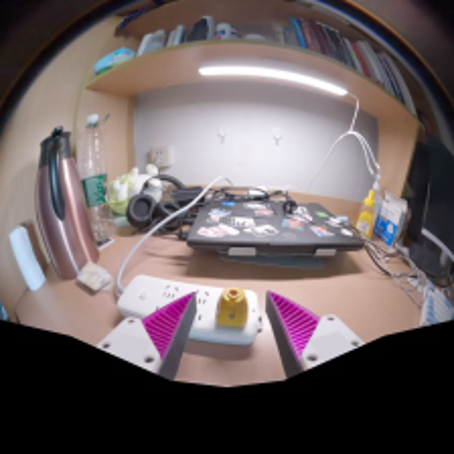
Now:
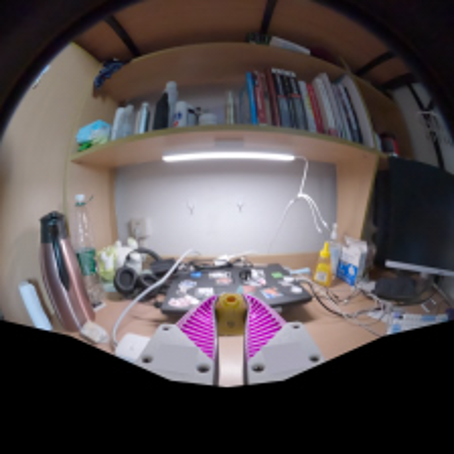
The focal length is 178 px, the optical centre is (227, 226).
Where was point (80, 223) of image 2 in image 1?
[90, 147]
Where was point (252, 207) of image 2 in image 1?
[290, 142]
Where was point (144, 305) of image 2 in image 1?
[163, 238]
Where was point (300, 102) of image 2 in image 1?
[348, 50]
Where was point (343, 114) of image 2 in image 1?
[387, 74]
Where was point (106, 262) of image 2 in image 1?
[119, 191]
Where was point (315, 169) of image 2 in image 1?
[355, 118]
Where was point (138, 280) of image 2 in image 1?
[157, 208]
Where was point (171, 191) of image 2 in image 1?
[200, 118]
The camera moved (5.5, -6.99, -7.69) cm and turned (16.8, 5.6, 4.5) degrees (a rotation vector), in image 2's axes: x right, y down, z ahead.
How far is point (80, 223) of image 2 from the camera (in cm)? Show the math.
Match in image 1: (90, 147)
Lens distortion: too large to triangulate
Depth ≈ 35.9 cm
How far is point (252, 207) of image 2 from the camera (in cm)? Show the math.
Match in image 1: (290, 142)
Lens distortion: too large to triangulate
Depth ≈ 79.7 cm
